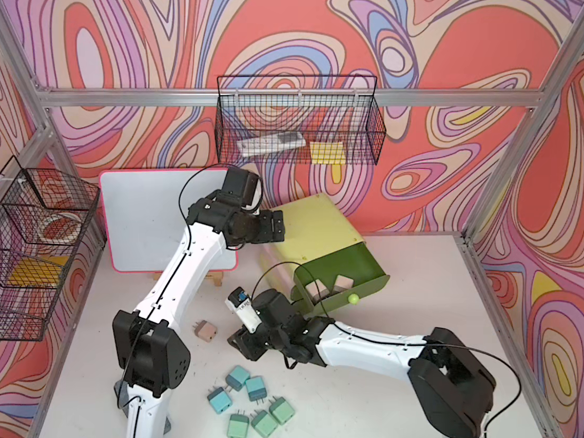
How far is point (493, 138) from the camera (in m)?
1.013
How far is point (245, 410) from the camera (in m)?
0.871
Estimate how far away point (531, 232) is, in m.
0.980
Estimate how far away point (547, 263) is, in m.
0.914
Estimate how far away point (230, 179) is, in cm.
68.8
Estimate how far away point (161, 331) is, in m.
0.530
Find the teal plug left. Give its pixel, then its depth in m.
(218, 397), 0.874 m
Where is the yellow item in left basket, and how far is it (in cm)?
(26, 271), 72.8 cm
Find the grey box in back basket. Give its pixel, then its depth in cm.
(282, 140), 90.1 cm
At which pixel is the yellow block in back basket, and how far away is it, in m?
(322, 150), 0.923 m
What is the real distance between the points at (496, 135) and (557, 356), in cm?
56.8
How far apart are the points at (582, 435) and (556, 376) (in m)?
0.128
